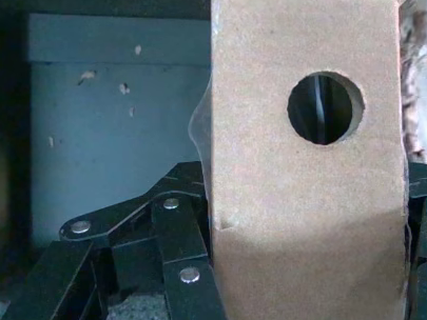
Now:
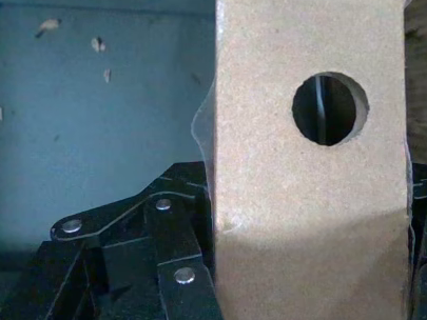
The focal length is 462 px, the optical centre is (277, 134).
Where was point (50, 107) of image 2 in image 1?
[88, 138]
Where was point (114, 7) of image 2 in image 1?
[137, 62]
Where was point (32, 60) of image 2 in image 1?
[75, 102]
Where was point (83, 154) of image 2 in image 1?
[114, 172]
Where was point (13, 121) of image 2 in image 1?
[61, 149]
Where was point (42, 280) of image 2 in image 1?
on the gripper
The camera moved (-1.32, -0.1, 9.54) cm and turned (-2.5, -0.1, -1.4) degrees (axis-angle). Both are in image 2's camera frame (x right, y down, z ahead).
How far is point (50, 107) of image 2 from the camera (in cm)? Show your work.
Same point in image 1: (88, 138)
Lens distortion: small
Corrected for the turn = (88, 138) rotated by (2.5, 0.1, 1.4) degrees = (89, 113)
Disparity in x = 89 - 50 = 39 px
Pixels from centre = 89 - 277 = -188 px
Depth = (focal length · move right - pixels from centre · move ahead) / disparity = (462 · (-1.32) - (-188) · 9.54) / 39 = (-609.84 - (-1793.52)) / 39 = 1183.68 / 39 = 30.4 cm
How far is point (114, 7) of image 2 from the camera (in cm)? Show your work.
Same point in image 1: (137, 62)
Lens distortion: small
Corrected for the turn = (137, 62) rotated by (2.5, 0.1, 1.4) degrees = (139, 38)
Disparity in y = 38 - 7 = 31 px
Pixels from centre = 38 - 134 = -96 px
Depth = (focal length · move down - pixels from centre · move ahead) / disparity = (462 · (-0.1) - (-96) · 9.54) / 31 = (-46.2 - (-915.84)) / 31 = 869.64 / 31 = 28.1 cm
